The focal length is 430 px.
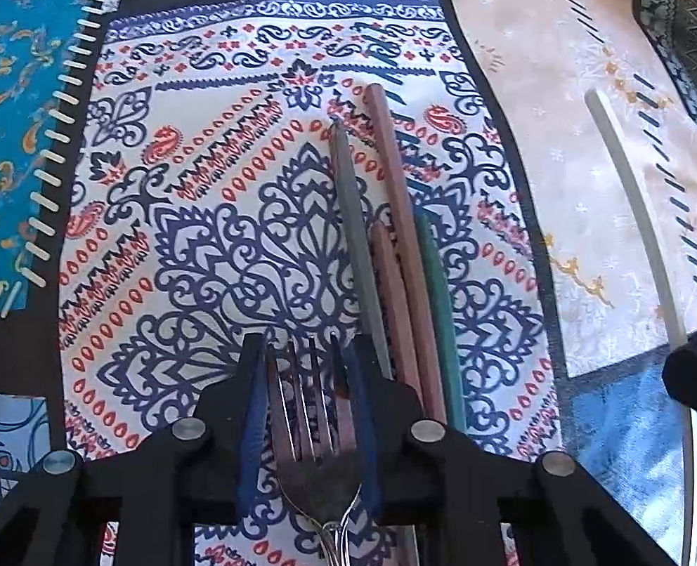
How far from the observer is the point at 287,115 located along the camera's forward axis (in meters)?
0.148

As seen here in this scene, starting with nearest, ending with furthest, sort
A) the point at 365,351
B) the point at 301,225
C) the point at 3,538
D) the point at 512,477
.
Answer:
the point at 3,538, the point at 512,477, the point at 365,351, the point at 301,225

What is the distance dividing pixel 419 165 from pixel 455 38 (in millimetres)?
78

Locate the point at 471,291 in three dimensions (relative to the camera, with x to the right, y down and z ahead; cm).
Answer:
(4.2, 0.3, 14.3)

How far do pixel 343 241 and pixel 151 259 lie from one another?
0.209 ft

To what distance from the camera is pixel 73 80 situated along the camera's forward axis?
5.62 inches

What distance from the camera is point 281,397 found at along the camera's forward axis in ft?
0.412

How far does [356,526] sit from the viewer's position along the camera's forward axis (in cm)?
11.8

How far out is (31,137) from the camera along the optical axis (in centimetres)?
13.5

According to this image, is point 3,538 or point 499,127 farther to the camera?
point 499,127

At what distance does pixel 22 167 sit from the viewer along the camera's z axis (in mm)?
131

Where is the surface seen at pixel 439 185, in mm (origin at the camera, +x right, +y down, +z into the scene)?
(33, -35, 150)

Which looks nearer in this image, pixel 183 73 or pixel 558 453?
pixel 558 453

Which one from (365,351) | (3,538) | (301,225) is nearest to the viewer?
(3,538)

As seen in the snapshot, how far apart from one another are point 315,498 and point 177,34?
191 mm

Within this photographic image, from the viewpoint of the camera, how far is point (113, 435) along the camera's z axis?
114mm

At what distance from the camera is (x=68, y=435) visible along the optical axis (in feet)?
0.366

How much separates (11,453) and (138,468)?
0.088 m

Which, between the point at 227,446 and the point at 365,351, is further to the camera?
the point at 365,351

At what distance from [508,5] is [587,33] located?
58 millimetres

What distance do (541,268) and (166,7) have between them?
20.1 centimetres

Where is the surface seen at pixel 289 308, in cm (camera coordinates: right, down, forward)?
(-1.8, 0.8, 13.3)

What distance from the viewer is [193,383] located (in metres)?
0.123
